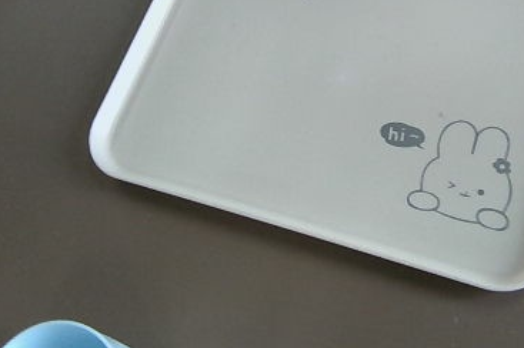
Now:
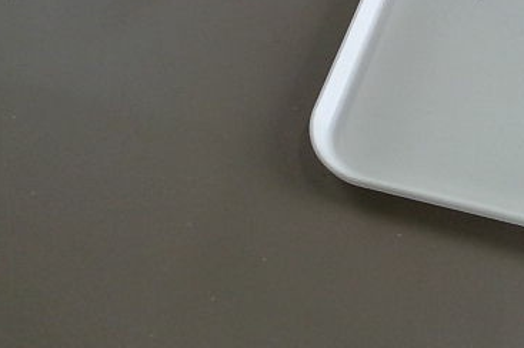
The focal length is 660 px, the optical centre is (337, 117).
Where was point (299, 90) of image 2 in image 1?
[92, 101]
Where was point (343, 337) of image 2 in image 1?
[101, 288]
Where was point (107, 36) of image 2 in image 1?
out of view
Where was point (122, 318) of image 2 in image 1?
out of view
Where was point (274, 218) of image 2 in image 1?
[65, 203]
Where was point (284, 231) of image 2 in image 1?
[70, 212]
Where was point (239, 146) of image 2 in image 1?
[44, 146]
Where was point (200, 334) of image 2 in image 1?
[8, 287]
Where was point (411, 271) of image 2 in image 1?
[152, 241]
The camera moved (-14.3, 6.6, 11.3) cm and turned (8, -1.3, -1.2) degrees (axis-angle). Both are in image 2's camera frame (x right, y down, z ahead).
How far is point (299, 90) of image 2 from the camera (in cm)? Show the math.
Same point in image 1: (92, 101)
Lens distortion: small
With the camera's turn undone = (92, 101) rotated by (-8, 1.3, 1.2) degrees = (107, 188)
Disparity in x = 107 - 299 = -192 px
Pixels from centre = 107 - 337 = -230 px
Depth = (focal length * move right - pixels from centre * move ahead) / disparity = (660 * (-14.3) - (-230) * 11.3) / (-192) = (-9438 - (-2599)) / (-192) = -6839 / (-192) = 35.6 cm
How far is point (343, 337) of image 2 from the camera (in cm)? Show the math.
Same point in image 1: (101, 288)
Lens distortion: small
With the camera's turn undone = (101, 288) rotated by (-8, 1.3, 1.2) degrees = (102, 384)
Disparity in x = 102 - 343 = -241 px
Pixels from centre = 102 - 337 = -235 px
Depth = (focal length * move right - pixels from centre * move ahead) / disparity = (660 * (-14.3) - (-235) * 11.3) / (-241) = (-9438 - (-2655.5)) / (-241) = -6782.5 / (-241) = 28.1 cm
